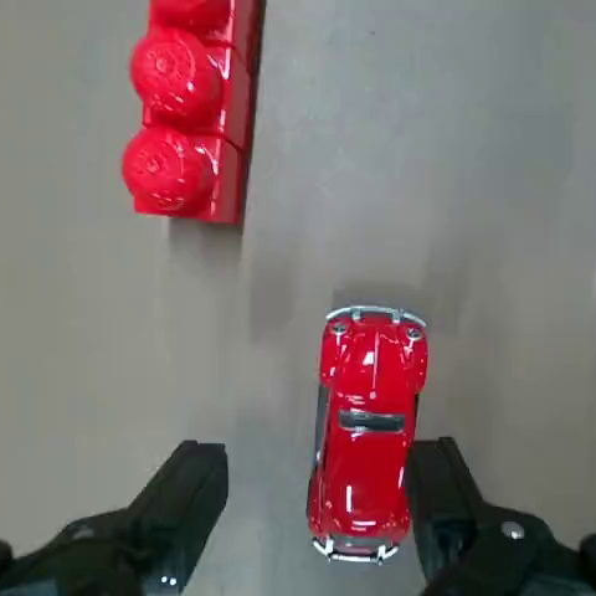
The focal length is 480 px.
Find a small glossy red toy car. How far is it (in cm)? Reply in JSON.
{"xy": [374, 350], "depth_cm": 19.0}
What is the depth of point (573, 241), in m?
0.214
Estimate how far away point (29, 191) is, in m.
0.210
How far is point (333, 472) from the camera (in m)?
0.189
